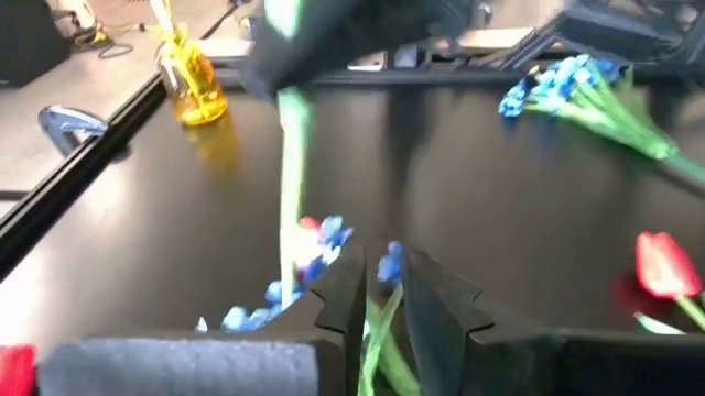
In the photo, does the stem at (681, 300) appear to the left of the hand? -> no
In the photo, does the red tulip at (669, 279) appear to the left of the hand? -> no
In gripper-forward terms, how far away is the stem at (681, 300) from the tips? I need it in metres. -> 0.104 m
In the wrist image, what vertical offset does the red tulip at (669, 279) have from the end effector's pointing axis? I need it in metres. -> down 0.076 m
